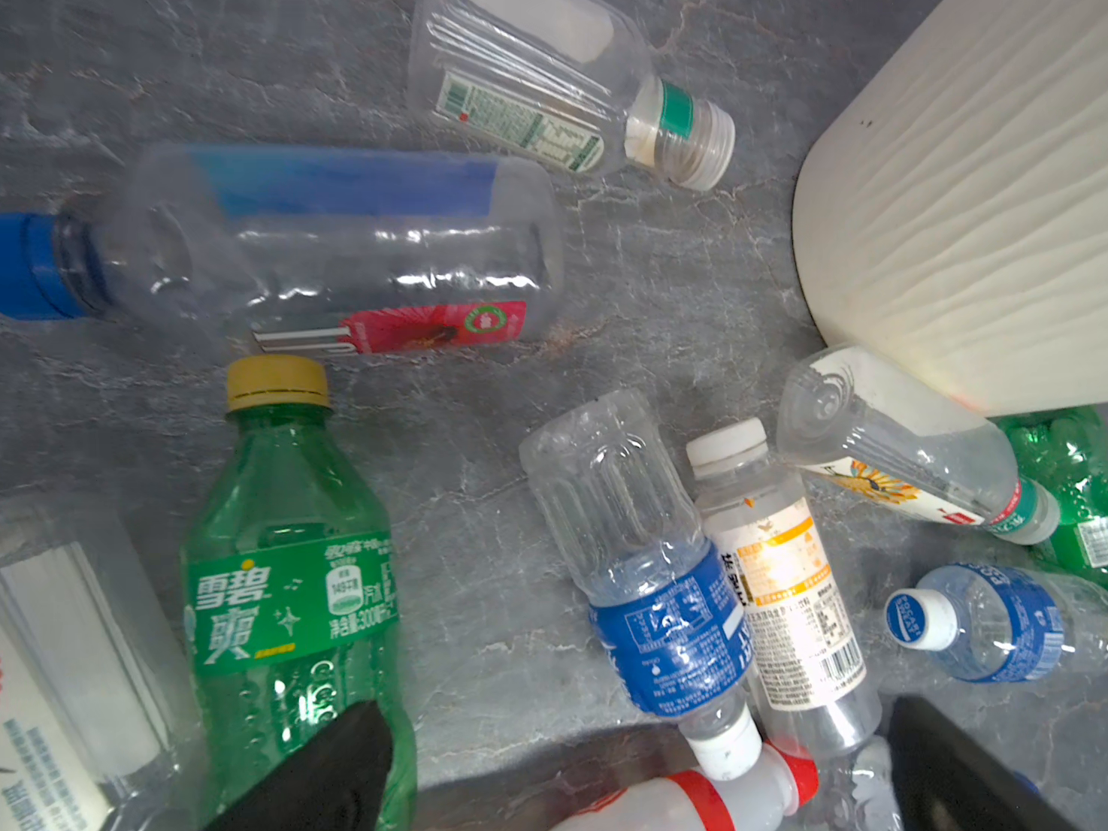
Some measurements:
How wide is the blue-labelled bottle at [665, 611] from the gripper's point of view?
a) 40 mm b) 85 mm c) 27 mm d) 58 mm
d) 58 mm
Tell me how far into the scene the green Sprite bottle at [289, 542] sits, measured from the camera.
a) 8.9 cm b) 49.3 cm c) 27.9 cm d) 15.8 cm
d) 15.8 cm
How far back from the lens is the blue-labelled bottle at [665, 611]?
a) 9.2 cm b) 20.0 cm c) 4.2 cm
b) 20.0 cm
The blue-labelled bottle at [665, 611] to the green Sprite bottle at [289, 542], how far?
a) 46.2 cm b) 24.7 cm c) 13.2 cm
c) 13.2 cm
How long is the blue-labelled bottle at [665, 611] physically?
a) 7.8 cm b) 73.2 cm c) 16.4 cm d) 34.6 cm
c) 16.4 cm
